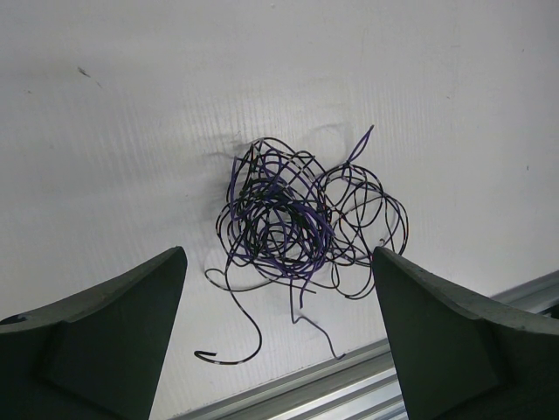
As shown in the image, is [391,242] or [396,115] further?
[391,242]

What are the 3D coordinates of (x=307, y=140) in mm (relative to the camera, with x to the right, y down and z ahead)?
(20, -59, 271)

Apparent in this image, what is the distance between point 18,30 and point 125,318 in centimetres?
20.3

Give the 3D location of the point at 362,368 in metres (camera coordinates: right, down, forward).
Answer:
(0.082, 0.155, 0.344)

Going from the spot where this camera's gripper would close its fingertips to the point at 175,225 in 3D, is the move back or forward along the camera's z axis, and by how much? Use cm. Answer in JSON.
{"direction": "forward", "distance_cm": 10.1}

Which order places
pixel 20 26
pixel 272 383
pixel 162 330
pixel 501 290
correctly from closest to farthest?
pixel 162 330 → pixel 20 26 → pixel 272 383 → pixel 501 290

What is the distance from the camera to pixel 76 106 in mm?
214

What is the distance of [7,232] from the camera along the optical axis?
0.710ft

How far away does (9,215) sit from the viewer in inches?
8.46

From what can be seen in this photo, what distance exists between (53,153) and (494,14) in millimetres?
379

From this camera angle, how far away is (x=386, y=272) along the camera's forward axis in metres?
0.131

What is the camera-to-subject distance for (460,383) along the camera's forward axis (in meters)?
0.077

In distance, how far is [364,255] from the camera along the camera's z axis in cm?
31.3

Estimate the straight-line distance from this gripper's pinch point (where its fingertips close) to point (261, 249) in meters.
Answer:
0.107

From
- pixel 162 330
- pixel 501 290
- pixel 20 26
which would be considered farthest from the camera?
pixel 501 290

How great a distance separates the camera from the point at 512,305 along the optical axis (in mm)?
405

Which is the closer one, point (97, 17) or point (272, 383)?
point (97, 17)

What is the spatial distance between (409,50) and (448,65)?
45mm

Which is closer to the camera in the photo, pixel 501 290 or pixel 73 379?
pixel 73 379

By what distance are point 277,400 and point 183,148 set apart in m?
0.240

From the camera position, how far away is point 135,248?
245 mm

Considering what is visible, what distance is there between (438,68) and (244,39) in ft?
0.575

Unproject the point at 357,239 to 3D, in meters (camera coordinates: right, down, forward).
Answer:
(0.068, 0.021, 0.307)

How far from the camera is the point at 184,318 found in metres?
0.268

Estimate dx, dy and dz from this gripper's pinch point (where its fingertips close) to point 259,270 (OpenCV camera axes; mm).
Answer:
(-15, 24, 110)

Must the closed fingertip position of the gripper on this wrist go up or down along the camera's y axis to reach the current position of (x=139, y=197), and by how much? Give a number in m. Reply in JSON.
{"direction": "up", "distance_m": 0.030}
